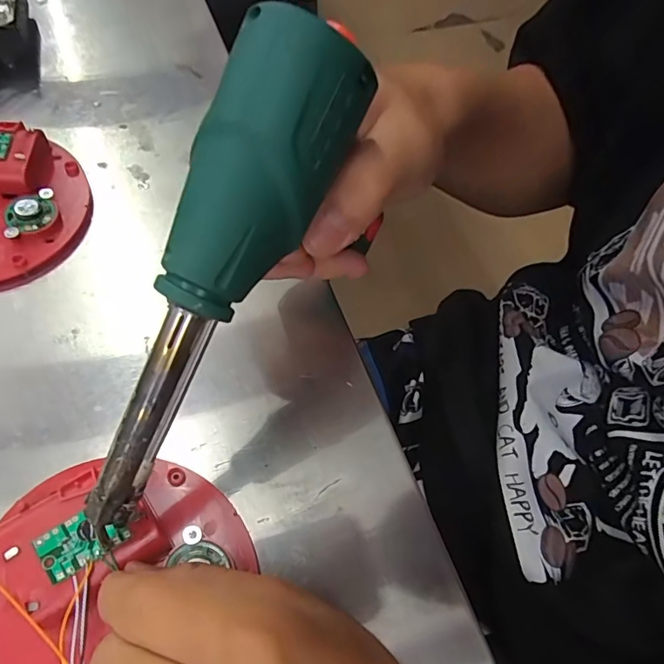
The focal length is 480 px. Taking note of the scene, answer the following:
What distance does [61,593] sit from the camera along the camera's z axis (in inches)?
6.64

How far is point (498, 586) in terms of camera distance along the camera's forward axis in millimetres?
295

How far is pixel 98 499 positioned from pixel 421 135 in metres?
0.18

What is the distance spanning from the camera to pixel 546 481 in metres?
0.29

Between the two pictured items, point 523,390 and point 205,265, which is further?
point 523,390

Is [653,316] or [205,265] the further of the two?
[653,316]

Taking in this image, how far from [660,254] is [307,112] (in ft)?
0.72

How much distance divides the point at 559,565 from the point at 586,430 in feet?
0.30

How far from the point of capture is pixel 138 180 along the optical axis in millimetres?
323

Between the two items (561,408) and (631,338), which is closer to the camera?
(631,338)

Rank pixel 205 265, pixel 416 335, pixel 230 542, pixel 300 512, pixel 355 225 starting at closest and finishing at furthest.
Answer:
pixel 205 265 < pixel 355 225 < pixel 230 542 < pixel 416 335 < pixel 300 512

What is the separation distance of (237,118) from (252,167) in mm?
13

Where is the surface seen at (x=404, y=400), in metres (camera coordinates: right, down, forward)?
(0.053, 0.055, 0.372)

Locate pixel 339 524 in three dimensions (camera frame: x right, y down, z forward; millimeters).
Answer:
(7, 207, 492)

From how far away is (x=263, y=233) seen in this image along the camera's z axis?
0.15 meters

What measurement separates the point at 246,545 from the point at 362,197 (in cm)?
15.0

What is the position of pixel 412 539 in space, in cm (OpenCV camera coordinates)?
(8.4, 22.3, 49.3)

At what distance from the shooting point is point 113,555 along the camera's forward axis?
0.18m

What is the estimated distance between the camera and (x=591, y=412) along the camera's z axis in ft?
1.06

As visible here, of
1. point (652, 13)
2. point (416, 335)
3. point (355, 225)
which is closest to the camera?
point (355, 225)

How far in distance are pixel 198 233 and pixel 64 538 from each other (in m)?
0.14

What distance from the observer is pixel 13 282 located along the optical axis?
0.890 feet

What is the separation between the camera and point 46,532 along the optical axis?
17.9cm
